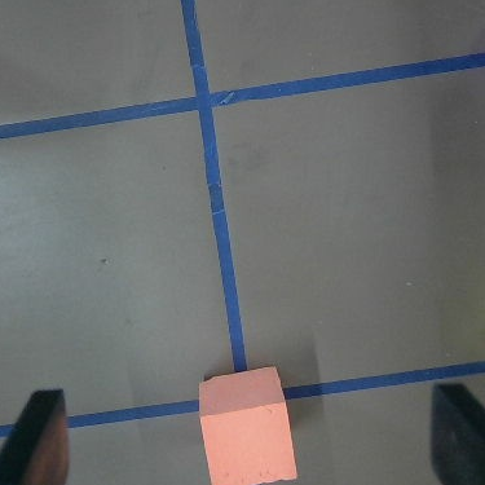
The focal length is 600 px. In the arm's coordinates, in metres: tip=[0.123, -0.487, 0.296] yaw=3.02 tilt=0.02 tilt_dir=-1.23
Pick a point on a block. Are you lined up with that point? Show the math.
Block: pixel (245, 422)
Spot straight below the gripper: (221, 225)
Error right in the image ≈ 0.013 m
Error up in the image ≈ -0.127 m
Image right, in the arm's axes = (cos(yaw), sin(yaw)) = (cos(3.02), sin(3.02)) = (-0.993, 0.121)
Image up, in the arm's axes = (-sin(yaw), cos(yaw)) = (-0.121, -0.993)
Move = error right * image right + error up * image up = 0.013 * (-0.993, 0.121) + (-0.127) * (-0.121, -0.993) = (0.002, 0.128) m
New position = tip + move = (0.123, -0.487) + (0.002, 0.128) = (0.125, -0.359) m
Length of the move = sqrt(0.002^2 + 0.128^2) = 0.128 m
Lined up (within 0.02 m)? 0.128 >= 0.02, so no
